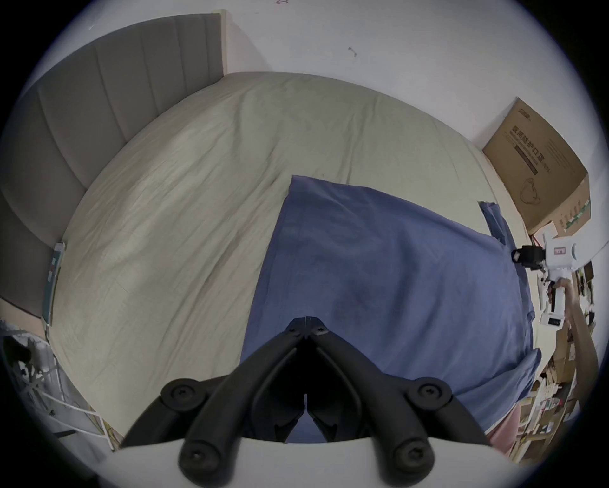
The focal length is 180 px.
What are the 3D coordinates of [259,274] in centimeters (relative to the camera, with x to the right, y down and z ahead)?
(-4.3, 2.8, 16.9)

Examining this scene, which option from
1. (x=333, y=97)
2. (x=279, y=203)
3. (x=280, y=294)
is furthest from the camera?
(x=333, y=97)

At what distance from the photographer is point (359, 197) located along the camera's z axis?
22.5 centimetres

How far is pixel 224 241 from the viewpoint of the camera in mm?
179

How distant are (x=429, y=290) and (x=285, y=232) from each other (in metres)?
0.19

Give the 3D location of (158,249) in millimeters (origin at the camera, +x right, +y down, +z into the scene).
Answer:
(-167, 5, 163)

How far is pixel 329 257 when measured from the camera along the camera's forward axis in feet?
0.60

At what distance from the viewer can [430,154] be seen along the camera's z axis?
35.0 centimetres

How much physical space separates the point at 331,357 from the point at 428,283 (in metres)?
0.19

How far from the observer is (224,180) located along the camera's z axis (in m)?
0.22

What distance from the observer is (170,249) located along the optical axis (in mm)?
165

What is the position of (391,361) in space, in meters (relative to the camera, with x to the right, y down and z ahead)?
(0.088, 0.118, 0.145)

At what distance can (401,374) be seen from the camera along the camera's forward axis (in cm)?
13.8

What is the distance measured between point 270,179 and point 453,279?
0.958 ft

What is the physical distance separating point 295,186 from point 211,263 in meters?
0.14

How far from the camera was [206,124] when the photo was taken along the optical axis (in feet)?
0.94

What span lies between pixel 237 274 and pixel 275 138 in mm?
238

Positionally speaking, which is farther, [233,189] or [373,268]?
[233,189]

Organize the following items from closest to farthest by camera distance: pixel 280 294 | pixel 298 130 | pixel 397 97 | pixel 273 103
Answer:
1. pixel 280 294
2. pixel 298 130
3. pixel 273 103
4. pixel 397 97

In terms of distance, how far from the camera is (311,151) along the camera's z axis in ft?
0.87

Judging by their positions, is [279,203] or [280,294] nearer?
[280,294]

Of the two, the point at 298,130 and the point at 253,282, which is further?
the point at 298,130

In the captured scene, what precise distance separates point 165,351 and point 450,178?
1.905 ft
